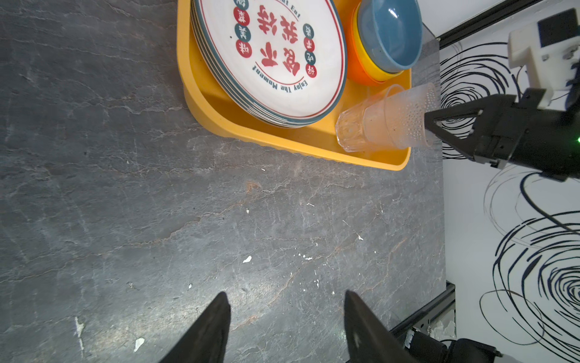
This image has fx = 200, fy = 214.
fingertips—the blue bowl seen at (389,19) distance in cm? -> 38.8
